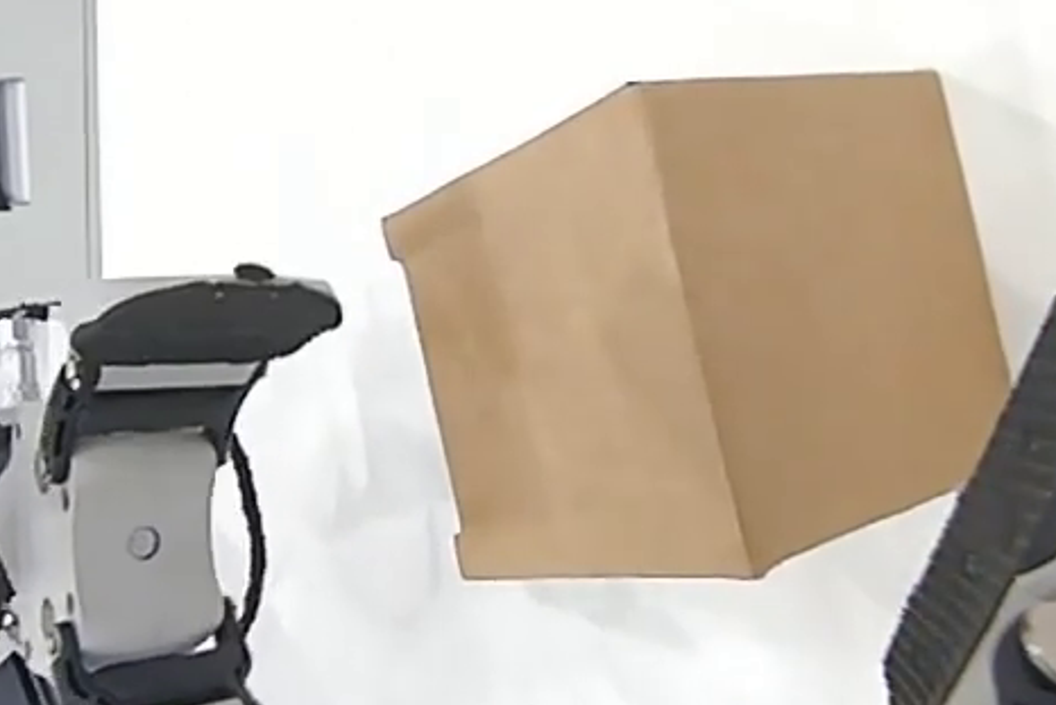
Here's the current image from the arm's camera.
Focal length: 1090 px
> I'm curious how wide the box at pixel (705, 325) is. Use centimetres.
Best guess: 7.8 centimetres.
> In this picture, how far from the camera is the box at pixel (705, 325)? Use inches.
Its depth is about 6.6 inches.
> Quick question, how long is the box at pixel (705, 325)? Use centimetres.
around 11.0 centimetres
